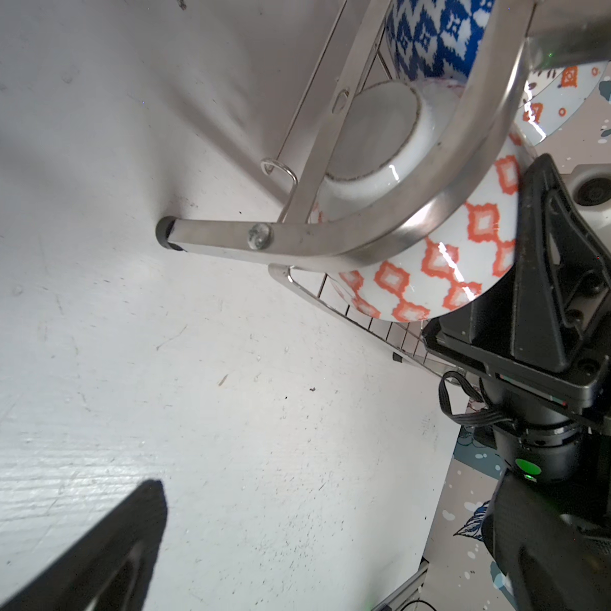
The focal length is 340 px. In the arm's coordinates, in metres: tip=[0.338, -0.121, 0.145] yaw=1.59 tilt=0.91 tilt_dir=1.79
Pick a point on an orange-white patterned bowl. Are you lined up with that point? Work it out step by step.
Orange-white patterned bowl: at (427, 281)
Spot straight below the gripper: (116, 353)
Gap right in the picture ~ 0.067 m
Gap up in the picture ~ 0.042 m
Picture right, in the arm's axes = (cos(yaw), sin(yaw)) = (cos(1.59), sin(1.59)) = (-0.019, 1.000)
Picture up, in the arm's axes = (-sin(yaw), cos(yaw)) = (-1.000, -0.019)
Move = gap right * picture right + gap up * picture up = 0.067 * (-0.019, 1.000) + 0.042 * (-1.000, -0.019) = (-0.043, 0.066) m
Target = tip + move = (0.338, -0.121) + (-0.043, 0.066) = (0.295, -0.055) m
Distance to move = sqrt((-0.043)**2 + 0.066**2) = 0.079 m
Lined up (within 0.02 m)? 0.079 >= 0.02, so no
